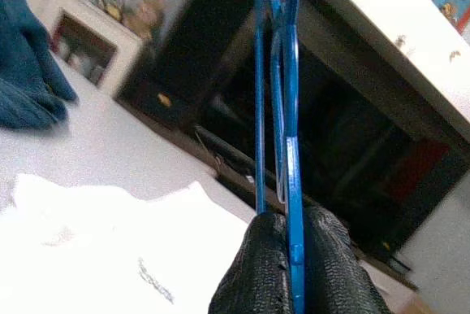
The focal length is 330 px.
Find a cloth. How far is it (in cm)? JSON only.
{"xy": [33, 83], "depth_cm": 53.3}
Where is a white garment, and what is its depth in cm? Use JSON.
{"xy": [79, 313], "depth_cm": 26.6}
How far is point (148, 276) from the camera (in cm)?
36.0
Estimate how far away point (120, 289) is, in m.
0.32
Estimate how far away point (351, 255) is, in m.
0.07
